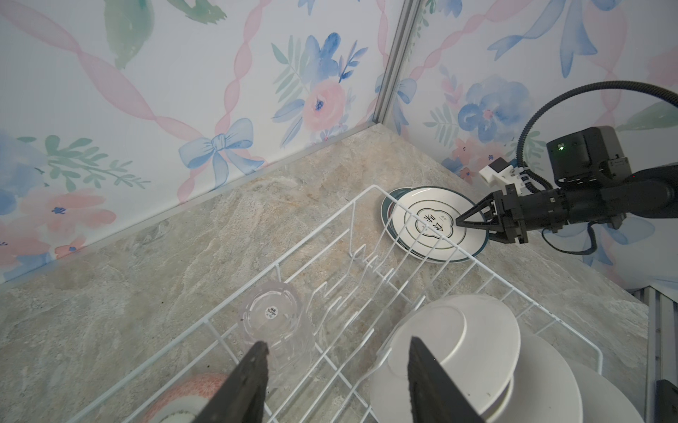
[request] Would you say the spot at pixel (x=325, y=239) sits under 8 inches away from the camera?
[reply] No.
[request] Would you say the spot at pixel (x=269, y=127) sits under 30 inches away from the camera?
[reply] Yes.
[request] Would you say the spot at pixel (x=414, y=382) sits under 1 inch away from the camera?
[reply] No.
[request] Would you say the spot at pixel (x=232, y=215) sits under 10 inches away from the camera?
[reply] No.
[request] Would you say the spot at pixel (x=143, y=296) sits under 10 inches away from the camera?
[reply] No.
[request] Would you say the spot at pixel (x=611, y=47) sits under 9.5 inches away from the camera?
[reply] No.
